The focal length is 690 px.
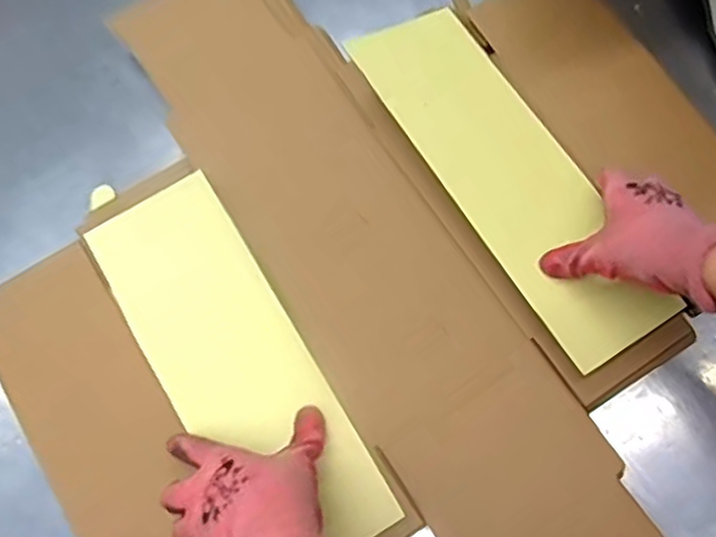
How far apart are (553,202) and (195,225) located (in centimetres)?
28.1

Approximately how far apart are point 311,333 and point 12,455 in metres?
0.256

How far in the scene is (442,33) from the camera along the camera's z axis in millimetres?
588

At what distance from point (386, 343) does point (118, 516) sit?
0.736ft

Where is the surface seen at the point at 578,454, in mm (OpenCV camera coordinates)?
(155, 131, 457)

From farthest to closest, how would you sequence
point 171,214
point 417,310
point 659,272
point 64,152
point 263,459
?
point 64,152, point 171,214, point 417,310, point 263,459, point 659,272

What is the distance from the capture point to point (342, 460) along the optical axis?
498 millimetres

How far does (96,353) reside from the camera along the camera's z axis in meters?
0.552

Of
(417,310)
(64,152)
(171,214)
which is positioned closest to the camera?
(417,310)

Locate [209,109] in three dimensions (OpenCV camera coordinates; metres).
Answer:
(-0.117, -0.128, 0.624)

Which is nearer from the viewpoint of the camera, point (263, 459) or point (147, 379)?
point (263, 459)

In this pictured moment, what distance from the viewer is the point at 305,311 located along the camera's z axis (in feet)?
1.787

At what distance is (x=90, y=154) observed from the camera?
2.215 feet

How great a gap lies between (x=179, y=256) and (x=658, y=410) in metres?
0.389

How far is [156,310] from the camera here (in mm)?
563

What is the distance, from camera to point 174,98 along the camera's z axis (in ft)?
2.113

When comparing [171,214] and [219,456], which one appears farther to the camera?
[171,214]

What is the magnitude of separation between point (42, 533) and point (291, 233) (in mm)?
295

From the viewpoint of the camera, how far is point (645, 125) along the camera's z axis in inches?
21.56

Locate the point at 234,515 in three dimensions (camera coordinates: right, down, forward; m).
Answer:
(-0.074, 0.153, 0.429)

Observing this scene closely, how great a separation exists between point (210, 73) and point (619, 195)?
36.4 cm

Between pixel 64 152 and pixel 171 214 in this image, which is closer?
pixel 171 214

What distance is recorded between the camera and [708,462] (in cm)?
46.2
